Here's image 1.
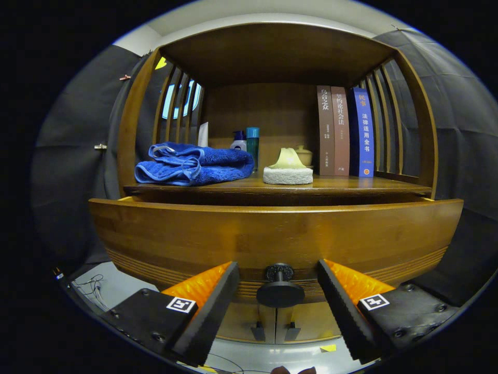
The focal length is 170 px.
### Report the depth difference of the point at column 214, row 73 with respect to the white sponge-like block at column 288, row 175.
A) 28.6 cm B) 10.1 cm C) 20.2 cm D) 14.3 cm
C

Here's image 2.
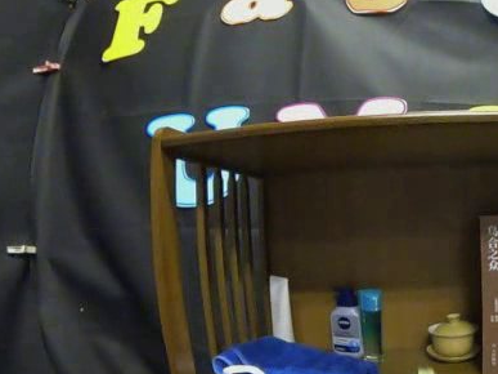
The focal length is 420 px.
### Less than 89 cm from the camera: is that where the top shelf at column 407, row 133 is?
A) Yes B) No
A

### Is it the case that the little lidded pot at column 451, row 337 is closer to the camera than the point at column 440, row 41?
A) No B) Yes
B

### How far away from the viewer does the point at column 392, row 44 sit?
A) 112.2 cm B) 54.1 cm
A

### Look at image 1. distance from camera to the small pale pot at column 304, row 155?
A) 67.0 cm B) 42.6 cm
B

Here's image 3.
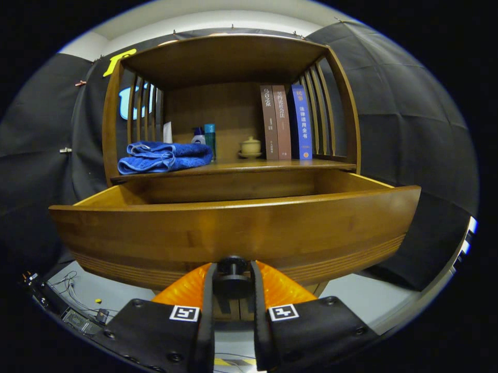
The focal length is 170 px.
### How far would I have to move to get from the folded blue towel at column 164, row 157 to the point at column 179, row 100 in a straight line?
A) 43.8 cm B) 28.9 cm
A

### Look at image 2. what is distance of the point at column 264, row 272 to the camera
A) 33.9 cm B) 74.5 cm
B

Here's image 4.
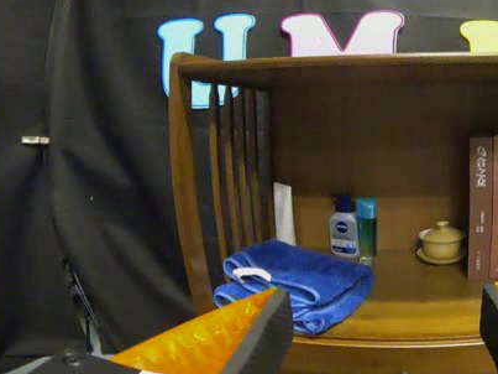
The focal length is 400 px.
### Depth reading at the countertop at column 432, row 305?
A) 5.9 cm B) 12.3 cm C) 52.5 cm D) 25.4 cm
C

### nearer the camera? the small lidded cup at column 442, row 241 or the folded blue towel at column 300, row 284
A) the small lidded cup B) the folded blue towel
B

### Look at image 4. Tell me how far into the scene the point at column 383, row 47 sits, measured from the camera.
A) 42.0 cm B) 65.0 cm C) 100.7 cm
C

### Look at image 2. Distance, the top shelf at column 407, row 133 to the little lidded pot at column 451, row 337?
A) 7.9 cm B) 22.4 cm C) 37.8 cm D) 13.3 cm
C

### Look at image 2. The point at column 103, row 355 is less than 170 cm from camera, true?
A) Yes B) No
A

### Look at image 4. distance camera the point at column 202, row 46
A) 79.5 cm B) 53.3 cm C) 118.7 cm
C

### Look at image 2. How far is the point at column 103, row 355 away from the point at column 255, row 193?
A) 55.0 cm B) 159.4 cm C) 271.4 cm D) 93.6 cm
D

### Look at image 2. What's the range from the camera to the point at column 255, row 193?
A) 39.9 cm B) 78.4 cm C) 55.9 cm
B

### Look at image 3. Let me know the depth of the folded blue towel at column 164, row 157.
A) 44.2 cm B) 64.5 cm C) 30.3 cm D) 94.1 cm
C

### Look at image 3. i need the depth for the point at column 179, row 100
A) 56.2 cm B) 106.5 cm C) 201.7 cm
A

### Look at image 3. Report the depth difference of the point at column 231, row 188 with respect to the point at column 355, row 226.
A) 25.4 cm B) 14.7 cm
A

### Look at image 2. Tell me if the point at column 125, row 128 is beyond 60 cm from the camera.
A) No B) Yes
B

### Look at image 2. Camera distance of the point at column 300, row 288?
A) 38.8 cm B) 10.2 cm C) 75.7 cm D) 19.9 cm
C

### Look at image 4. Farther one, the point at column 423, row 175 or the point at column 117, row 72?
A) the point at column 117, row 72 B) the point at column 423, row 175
A

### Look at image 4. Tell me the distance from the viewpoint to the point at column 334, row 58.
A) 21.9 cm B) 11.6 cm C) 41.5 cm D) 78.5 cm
C

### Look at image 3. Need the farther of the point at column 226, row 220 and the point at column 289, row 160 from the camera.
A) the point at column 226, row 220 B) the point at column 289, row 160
B

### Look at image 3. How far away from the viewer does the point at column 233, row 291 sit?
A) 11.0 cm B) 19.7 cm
A

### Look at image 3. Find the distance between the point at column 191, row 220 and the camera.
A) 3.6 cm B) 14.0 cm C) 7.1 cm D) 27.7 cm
B

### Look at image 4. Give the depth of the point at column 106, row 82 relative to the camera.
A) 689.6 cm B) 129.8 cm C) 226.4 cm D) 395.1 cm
B

